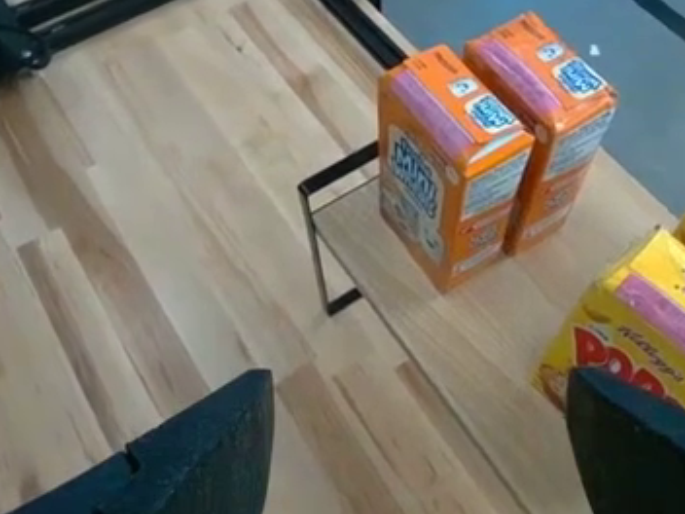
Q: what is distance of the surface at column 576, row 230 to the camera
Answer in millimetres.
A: 400 millimetres
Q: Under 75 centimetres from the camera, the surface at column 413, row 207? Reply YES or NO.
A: YES
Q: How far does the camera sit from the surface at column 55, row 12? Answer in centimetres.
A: 74.1 centimetres
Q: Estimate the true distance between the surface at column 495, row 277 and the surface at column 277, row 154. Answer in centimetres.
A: 31.5 centimetres
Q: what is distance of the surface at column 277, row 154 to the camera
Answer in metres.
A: 0.635 metres
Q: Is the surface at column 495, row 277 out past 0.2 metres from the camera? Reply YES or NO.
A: YES
